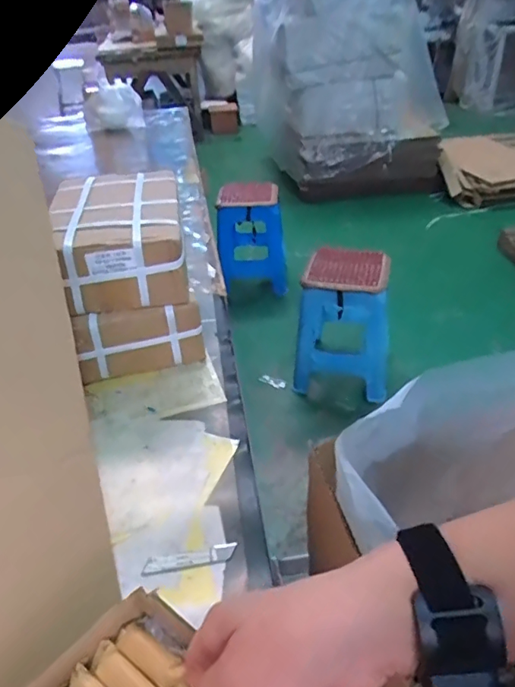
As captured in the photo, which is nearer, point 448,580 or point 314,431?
point 448,580

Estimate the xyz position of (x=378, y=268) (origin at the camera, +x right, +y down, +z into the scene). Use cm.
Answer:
(39.9, -24.6, 172.4)

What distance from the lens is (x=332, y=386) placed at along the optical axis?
1839mm

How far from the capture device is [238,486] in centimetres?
67.3

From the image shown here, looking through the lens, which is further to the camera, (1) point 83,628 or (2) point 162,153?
(2) point 162,153

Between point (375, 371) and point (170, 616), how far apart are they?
148.2 cm

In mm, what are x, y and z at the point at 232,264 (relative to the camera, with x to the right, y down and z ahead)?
(-122, -381, 2514)

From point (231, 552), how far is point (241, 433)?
0.183 meters

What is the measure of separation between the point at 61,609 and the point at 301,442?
137.4 cm

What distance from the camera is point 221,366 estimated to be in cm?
86.9

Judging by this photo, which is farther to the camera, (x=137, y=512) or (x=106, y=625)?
(x=137, y=512)

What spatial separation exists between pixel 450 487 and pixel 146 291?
0.502 m

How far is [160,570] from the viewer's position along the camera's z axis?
0.585 metres

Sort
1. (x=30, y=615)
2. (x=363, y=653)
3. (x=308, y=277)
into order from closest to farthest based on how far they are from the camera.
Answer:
(x=363, y=653), (x=30, y=615), (x=308, y=277)

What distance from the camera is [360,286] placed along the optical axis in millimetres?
1682

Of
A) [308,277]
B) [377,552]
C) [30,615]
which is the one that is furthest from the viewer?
[308,277]

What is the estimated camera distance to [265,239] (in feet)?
7.933

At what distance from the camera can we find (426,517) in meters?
0.648

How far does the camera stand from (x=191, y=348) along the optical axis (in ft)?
2.840

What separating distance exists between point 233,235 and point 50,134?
898 mm

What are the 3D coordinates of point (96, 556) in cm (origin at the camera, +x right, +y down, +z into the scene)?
(-16.1, 21.3, 52.4)

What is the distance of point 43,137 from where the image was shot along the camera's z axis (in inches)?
89.39

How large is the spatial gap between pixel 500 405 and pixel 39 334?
0.497 metres
